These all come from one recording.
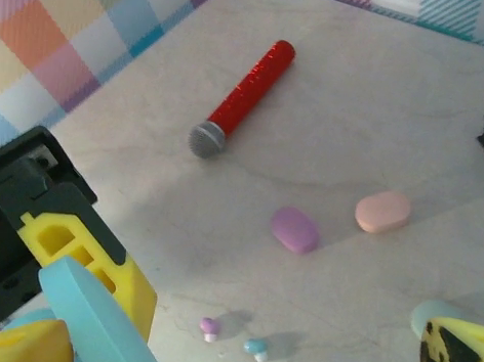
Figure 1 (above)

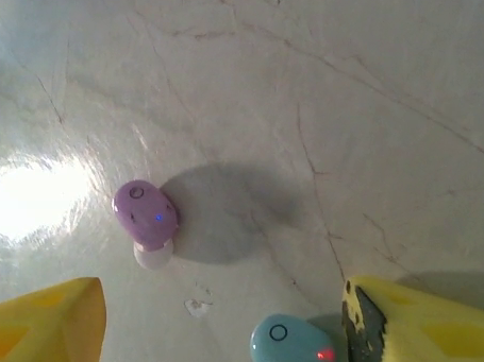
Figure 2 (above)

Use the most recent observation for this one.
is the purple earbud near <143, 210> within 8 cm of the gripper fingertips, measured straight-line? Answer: yes
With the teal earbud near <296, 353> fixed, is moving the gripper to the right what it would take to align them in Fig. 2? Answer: yes
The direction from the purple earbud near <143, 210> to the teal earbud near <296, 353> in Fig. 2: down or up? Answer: down
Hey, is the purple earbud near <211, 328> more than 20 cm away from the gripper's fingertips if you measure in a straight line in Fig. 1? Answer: yes
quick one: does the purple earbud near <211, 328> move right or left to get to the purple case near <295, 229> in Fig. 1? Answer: right
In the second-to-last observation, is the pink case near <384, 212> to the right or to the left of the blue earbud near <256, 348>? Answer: right
